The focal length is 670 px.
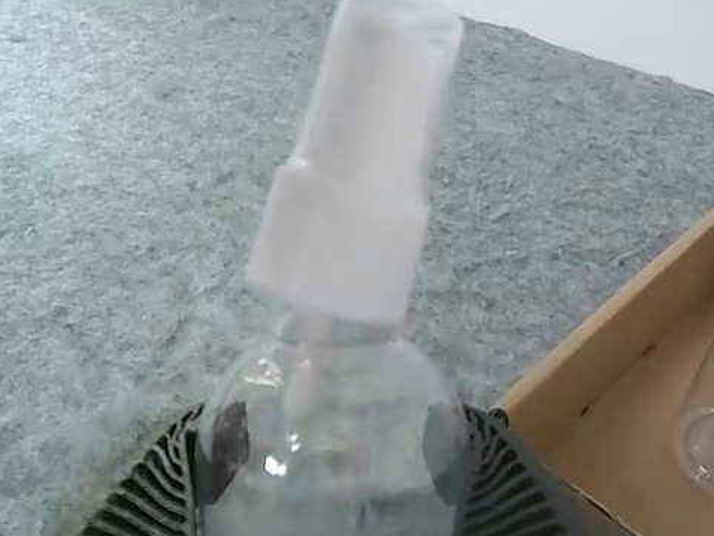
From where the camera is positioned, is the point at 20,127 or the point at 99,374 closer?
the point at 99,374

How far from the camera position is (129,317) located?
278 millimetres

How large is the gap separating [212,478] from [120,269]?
211 millimetres

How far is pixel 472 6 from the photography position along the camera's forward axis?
0.52m

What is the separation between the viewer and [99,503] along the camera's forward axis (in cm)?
9.2

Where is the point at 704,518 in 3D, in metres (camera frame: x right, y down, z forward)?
(0.117, 0.084, 0.224)

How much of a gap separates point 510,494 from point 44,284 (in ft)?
0.82

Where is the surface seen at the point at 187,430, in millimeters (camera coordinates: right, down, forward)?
(-28, 27, 112)

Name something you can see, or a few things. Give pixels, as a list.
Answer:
- grey desk (57, 141)

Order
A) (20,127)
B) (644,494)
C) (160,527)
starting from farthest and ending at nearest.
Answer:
1. (20,127)
2. (644,494)
3. (160,527)

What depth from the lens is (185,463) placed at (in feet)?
0.34

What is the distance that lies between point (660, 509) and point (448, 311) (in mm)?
112

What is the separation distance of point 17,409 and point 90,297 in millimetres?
56

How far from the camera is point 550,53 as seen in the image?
468 mm

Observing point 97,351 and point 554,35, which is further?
point 554,35

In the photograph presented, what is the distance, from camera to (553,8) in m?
0.48

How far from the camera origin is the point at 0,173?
0.35 m

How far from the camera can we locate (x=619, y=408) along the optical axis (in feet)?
0.84
